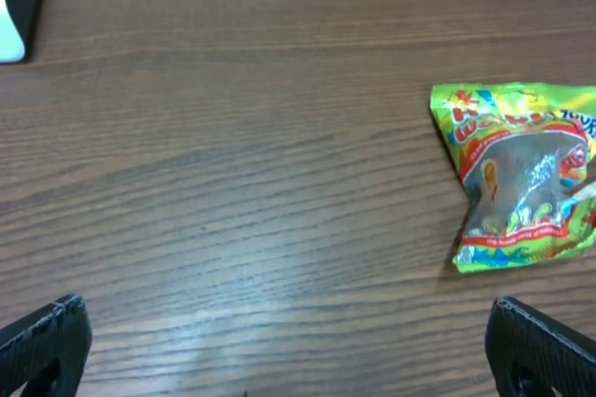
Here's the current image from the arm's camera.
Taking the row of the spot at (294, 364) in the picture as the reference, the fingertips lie above it.
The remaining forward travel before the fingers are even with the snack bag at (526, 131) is 19.5 cm.
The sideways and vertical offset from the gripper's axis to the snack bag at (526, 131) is 16.5 cm to the right and 2.3 cm down.
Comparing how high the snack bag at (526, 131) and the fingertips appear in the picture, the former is higher.
